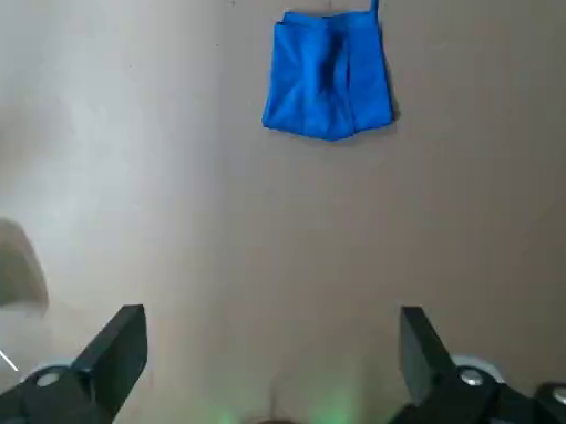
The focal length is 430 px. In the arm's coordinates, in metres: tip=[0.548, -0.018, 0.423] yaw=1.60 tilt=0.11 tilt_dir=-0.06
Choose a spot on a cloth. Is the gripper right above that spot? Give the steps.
Cloth: pixel (328, 91)
Spot straight below the gripper: (296, 133)
Offset right in the image ≈ 0.040 m
Offset up in the image ≈ 0.054 m
Image right, in the arm's axes = (cos(yaw), sin(yaw)) = (cos(1.60), sin(1.60)) = (-0.029, 1.000)
Image up, in the arm's axes = (-sin(yaw), cos(yaw)) = (-1.000, -0.029)
Move = offset right × image right + offset up × image up = 0.040 × (-0.029, 1.000) + 0.054 × (-1.000, -0.029) = (-0.055, 0.038) m
Target = tip + move = (0.548, -0.018) + (-0.055, 0.038) = (0.493, 0.020) m
Length of the move = √((-0.055)² + 0.038²) = 0.067 m
Lined up (within 0.02 m)? 0.067 ≥ 0.02, so no
